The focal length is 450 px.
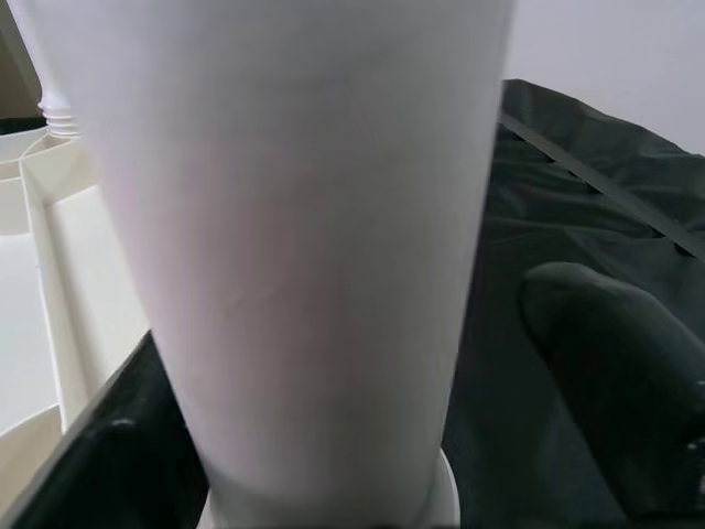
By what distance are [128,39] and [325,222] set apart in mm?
25

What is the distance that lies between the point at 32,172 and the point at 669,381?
34.4cm

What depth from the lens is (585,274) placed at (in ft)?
0.27

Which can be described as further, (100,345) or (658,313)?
(100,345)

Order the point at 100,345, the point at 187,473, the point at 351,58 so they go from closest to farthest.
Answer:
the point at 351,58
the point at 187,473
the point at 100,345

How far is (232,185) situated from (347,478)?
0.04 metres

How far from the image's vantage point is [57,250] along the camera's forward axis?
10.54 inches

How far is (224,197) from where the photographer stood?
0.05 meters

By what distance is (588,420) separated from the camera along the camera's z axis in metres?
0.07

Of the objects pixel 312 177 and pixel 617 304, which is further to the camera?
pixel 617 304

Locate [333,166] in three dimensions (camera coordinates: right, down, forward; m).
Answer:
(-0.002, -0.009, 0.045)

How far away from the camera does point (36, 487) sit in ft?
0.17

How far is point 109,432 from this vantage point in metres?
0.06

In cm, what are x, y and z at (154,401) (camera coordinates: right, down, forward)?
(-2.7, 2.0, 6.1)

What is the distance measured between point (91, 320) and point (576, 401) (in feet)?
0.74

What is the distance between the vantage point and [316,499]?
0.06 metres

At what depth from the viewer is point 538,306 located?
3.42 inches

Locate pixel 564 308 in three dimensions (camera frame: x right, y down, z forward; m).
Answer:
(0.038, 0.009, 0.080)

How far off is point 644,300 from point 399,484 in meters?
0.05

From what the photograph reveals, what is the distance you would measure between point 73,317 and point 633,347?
24.2 centimetres

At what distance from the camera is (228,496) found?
0.07 m

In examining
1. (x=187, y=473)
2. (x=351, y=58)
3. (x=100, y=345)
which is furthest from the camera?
(x=100, y=345)

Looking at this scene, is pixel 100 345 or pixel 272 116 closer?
pixel 272 116
